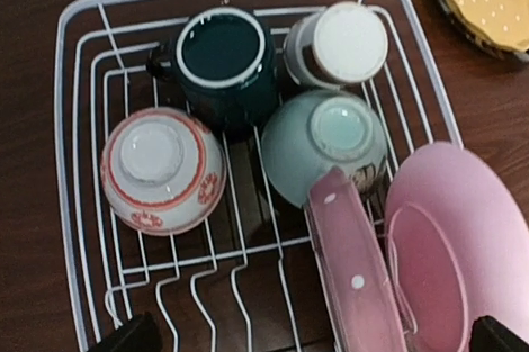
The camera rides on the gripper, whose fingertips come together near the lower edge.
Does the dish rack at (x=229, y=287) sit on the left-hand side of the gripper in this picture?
Yes.
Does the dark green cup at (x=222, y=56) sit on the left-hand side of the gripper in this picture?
Yes.
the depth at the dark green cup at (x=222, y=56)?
27.1 centimeters.
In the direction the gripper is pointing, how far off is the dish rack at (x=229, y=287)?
17.8 centimeters.
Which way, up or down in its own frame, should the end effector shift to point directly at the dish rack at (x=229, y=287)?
Down.
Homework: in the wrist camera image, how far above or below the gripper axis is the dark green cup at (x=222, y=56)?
3.5 centimeters up.
